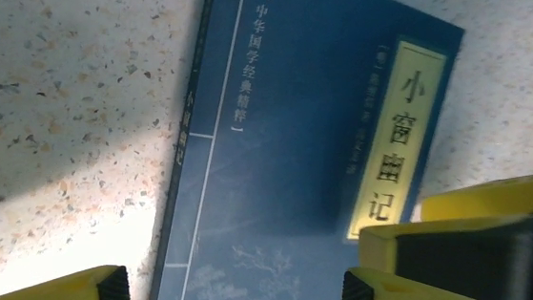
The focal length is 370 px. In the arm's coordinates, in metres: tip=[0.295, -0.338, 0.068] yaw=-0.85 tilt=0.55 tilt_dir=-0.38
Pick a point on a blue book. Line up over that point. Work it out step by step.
Blue book: at (304, 159)
Where the gripper would land: (171, 217)
Gap right in the image ≈ 0.056 m
Gap up in the image ≈ 0.016 m
Image right, in the arm's axes = (cos(yaw), sin(yaw)) = (cos(-0.85), sin(-0.85)) = (0.660, -0.751)
Image up, in the arm's axes = (-sin(yaw), cos(yaw)) = (0.751, 0.660)
Move = gap right × image right + gap up × image up = 0.056 × (0.660, -0.751) + 0.016 × (0.751, 0.660) = (0.049, -0.031) m
New position = tip + move = (0.295, -0.338) + (0.049, -0.031) = (0.344, -0.369) m
Length of the move = √(0.049² + (-0.031)²) = 0.058 m
Lined up to begin with (within 0.02 m)? 0.058 ≥ 0.02, so no
